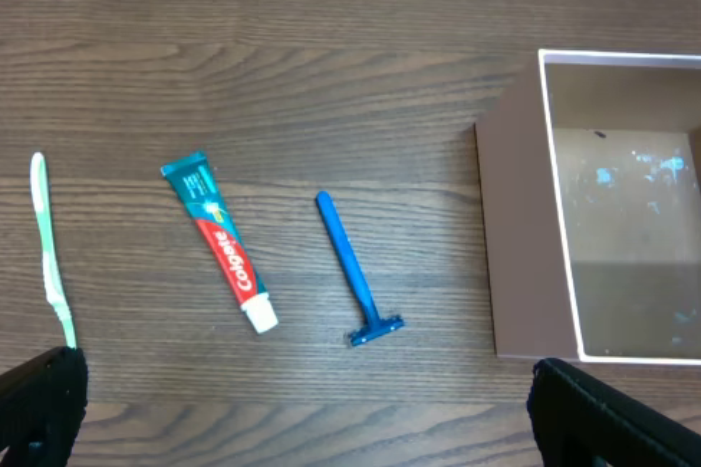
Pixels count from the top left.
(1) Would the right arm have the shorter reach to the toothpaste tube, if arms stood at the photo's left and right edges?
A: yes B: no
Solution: B
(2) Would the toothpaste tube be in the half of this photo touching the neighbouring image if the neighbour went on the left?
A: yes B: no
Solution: A
